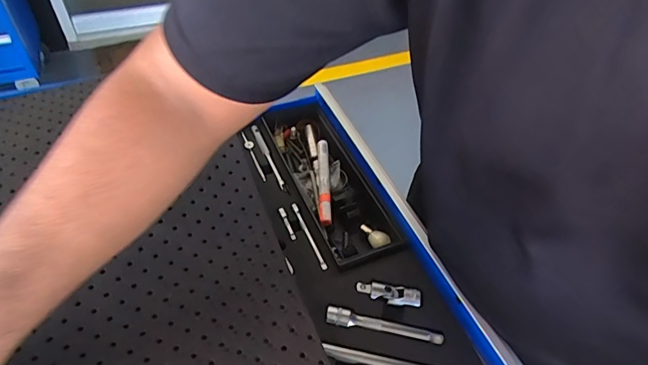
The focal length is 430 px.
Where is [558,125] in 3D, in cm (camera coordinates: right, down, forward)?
(12.6, -3.0, 23.3)

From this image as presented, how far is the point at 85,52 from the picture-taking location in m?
2.294

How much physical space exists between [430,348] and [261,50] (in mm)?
341

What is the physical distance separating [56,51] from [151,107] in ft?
7.424

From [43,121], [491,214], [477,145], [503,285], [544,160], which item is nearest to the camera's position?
[544,160]

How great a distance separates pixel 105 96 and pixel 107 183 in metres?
0.058

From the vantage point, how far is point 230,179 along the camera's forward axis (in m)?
0.451

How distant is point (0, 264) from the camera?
27.8cm

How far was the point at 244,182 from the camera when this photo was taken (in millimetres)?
452

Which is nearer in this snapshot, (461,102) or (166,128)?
(461,102)

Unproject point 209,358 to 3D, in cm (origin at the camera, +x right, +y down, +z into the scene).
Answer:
(-9.0, 13.8, 34.2)

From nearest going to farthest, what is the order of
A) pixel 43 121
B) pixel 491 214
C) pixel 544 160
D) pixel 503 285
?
pixel 544 160 < pixel 491 214 < pixel 503 285 < pixel 43 121

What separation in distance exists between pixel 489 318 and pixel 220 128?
0.313 metres

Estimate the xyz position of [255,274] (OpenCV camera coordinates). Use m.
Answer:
(-0.062, 0.083, 0.394)

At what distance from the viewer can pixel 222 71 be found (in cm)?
27.6

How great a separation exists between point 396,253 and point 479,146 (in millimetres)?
258

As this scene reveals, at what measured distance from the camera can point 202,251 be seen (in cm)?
40.4

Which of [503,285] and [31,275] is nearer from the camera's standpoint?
[31,275]

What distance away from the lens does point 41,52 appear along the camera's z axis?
6.663ft

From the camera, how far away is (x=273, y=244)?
0.415 m

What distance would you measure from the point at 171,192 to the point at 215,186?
4.62 inches

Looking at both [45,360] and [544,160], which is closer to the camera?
[544,160]

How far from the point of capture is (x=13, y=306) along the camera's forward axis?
279 mm
